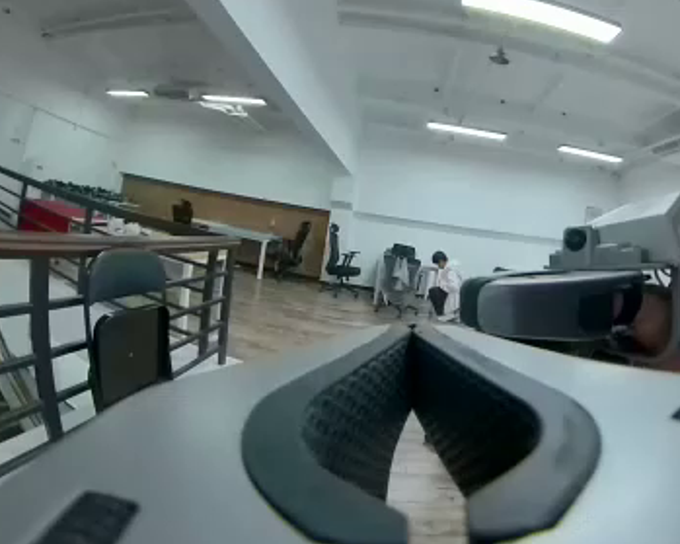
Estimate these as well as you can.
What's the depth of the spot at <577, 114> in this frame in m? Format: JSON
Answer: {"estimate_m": 3.13}
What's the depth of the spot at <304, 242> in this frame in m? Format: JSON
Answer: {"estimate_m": 5.83}
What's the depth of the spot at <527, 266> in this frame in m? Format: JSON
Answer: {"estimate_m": 5.08}
